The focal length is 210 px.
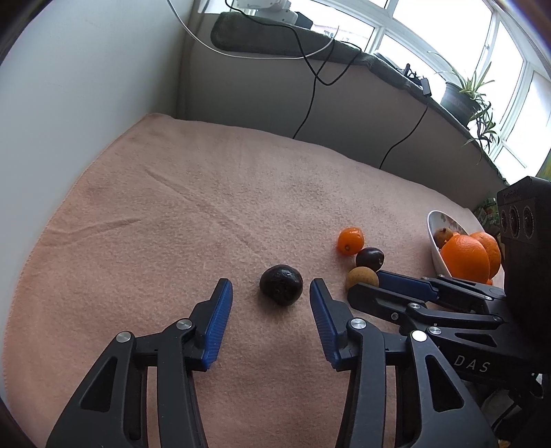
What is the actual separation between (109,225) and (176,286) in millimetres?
77

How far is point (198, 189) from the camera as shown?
18.2 centimetres

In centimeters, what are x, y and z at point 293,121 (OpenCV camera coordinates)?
(4.7, -22.4, 39.8)

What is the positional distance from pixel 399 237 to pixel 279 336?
0.19 metres

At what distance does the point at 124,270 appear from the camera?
4.49 inches

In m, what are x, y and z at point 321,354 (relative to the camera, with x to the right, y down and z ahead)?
(0.032, 0.080, 0.116)

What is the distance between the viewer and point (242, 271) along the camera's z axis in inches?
5.59

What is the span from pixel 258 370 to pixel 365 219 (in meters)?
0.19

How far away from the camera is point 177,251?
13.7 cm

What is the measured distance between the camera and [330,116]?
0.39 meters

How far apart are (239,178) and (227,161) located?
0.03m

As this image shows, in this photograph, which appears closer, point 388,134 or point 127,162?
point 127,162

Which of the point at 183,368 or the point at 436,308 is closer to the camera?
the point at 183,368

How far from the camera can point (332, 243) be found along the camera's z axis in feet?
0.61

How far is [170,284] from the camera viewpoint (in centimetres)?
12.0

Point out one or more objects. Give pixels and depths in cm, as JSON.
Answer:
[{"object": "dark plum", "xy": [281, 284], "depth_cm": 12.6}]

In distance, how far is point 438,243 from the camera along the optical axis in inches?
8.15

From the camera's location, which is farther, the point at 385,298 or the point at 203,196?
the point at 203,196
